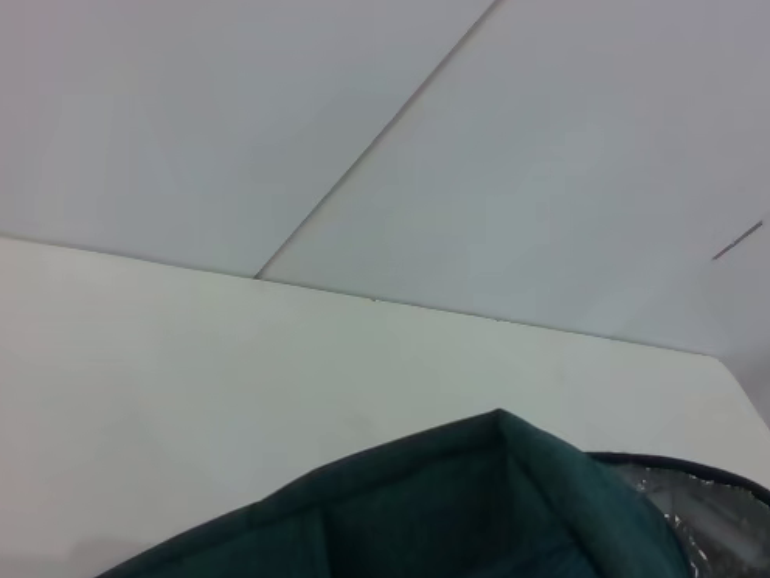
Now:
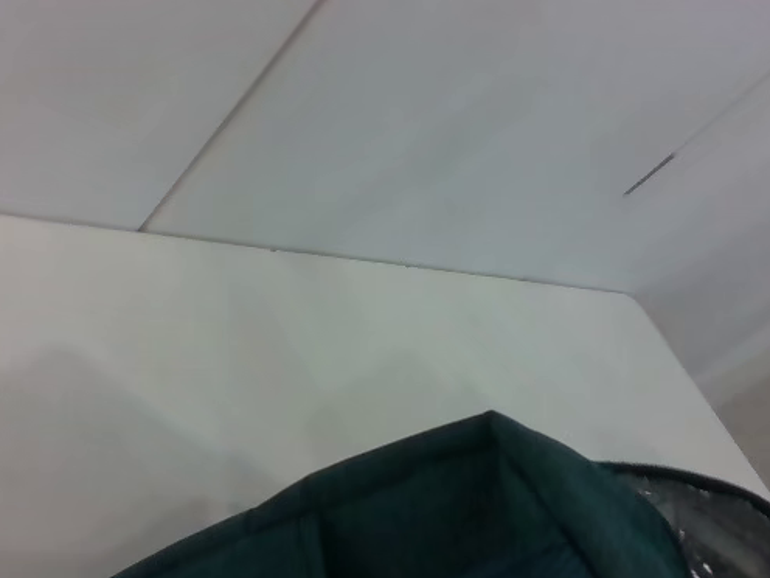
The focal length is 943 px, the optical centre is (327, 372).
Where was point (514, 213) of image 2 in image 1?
[604, 273]
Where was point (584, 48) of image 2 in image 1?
[676, 121]
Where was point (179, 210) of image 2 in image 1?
[292, 260]
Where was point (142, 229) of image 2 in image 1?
[257, 276]
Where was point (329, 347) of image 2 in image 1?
[423, 391]
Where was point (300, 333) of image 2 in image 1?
[397, 377]
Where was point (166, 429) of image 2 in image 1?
[276, 456]
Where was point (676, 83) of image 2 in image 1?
[765, 154]
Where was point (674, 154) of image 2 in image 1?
[763, 222]
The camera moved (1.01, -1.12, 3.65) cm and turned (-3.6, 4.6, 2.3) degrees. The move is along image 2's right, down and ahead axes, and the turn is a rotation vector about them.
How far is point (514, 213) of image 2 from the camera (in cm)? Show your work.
In image 1: (604, 273)
Lens distortion: small
Without the rotation = (604, 273) rotated by (3.6, -4.6, -2.3) degrees = (520, 206)
Parallax in y = 206 - 213 = -7 px, too small to triangulate
Depth ≈ 63.7 cm
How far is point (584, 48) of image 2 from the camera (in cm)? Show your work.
In image 1: (676, 121)
Lens distortion: small
Without the rotation = (676, 121) rotated by (3.6, -4.6, -2.3) degrees = (587, 51)
Parallax in x = 587 - 584 = 3 px, too small to triangulate
Depth ≈ 50.0 cm
